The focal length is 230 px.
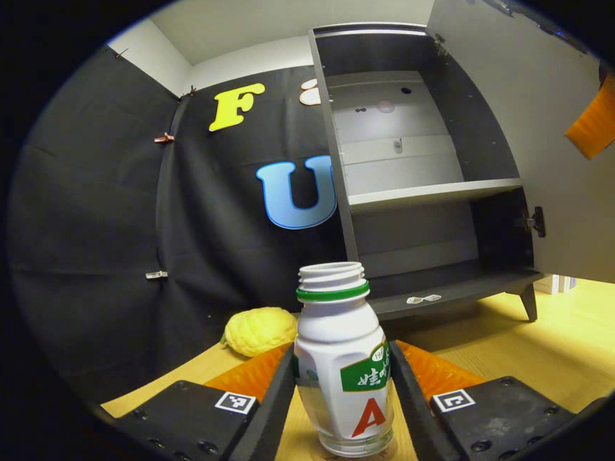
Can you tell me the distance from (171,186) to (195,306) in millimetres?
631

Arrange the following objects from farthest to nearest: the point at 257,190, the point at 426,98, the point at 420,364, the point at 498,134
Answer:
the point at 257,190 → the point at 426,98 → the point at 498,134 → the point at 420,364

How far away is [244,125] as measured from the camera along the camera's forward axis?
3.029 feet

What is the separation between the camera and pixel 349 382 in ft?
0.28

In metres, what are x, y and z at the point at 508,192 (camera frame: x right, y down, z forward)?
(0.419, -0.097, 0.335)

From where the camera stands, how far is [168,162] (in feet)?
3.09

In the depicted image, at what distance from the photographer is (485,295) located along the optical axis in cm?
30.0

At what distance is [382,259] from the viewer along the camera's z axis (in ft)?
1.96

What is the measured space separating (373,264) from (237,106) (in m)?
1.04

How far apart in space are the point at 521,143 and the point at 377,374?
1.588ft

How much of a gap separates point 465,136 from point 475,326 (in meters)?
0.58

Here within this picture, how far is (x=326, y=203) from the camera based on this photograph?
2.744ft

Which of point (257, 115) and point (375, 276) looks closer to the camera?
point (375, 276)

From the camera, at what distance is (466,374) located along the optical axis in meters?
0.07

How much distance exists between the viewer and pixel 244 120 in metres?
0.93

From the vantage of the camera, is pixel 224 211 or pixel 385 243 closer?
pixel 385 243

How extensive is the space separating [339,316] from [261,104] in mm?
1144

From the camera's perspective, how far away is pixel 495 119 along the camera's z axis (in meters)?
0.31

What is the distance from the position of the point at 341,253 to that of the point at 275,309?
397 millimetres

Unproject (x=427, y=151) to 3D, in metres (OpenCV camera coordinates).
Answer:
(0.359, -0.283, 0.586)

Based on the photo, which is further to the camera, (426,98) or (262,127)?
(262,127)

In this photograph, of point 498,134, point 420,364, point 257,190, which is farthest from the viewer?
point 257,190

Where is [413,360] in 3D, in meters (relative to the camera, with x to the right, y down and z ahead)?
(0.054, 0.080, 0.092)
